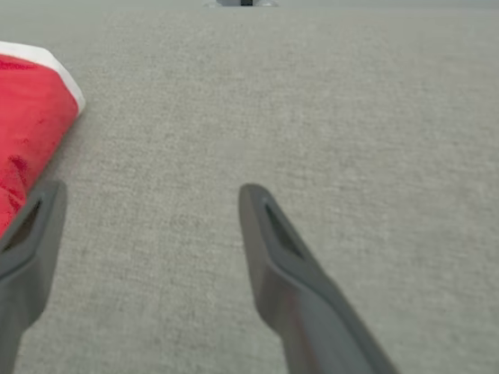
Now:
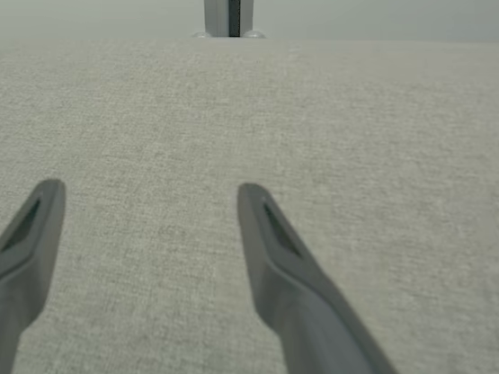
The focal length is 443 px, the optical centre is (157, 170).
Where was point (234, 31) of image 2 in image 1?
[246, 0]
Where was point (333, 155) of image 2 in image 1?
[360, 134]
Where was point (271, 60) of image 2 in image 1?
[289, 30]
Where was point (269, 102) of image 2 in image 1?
[288, 77]
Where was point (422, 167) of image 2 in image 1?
[459, 148]
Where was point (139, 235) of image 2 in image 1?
[149, 225]
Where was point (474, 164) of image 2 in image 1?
out of view
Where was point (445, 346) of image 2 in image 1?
[492, 352]
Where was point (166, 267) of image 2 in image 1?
[179, 261]
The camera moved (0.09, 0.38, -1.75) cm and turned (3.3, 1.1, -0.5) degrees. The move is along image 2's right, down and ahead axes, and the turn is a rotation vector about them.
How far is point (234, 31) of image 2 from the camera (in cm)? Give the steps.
In image 1: (246, 0)
Lens distortion: small
Corrected for the turn = (246, 0) rotated by (-3.3, -1.1, 0.5) degrees = (237, 30)
Shift in x = 237 - 234 = 3 px, too small to triangulate
Depth ≈ 67.0 cm
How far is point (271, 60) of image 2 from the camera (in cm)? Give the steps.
In image 1: (289, 30)
Lens distortion: small
Corrected for the turn = (289, 30) rotated by (-3.3, -1.1, 0.5) degrees = (279, 59)
Shift in x = 279 - 271 = 8 px, too small to triangulate
Depth ≈ 32.3 cm
